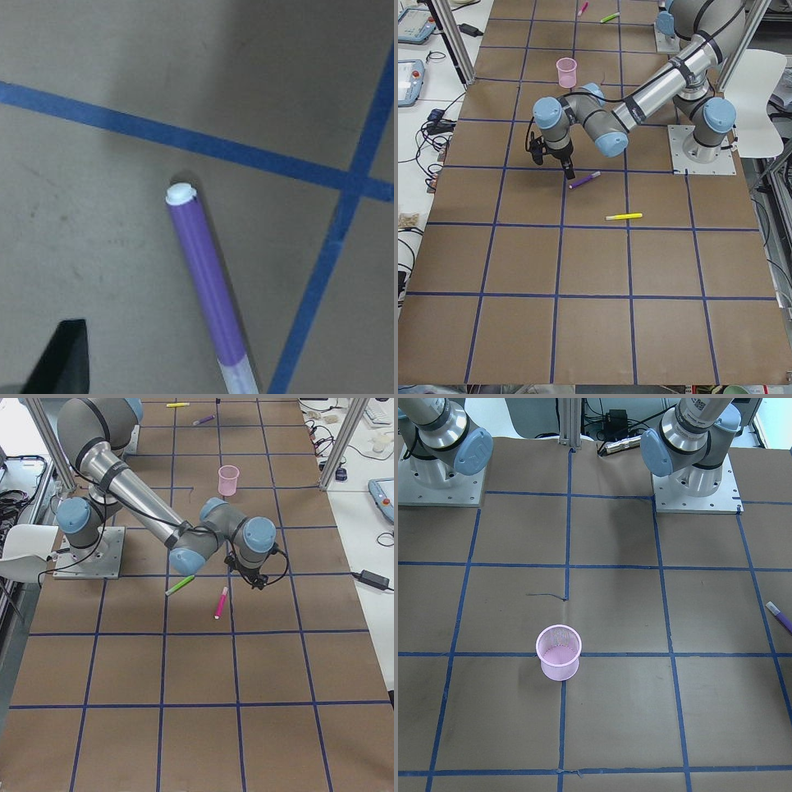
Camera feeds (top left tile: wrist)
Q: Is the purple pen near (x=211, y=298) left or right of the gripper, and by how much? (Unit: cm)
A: left 0.8 centimeters
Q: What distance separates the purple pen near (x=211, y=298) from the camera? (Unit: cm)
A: 25.5 centimeters
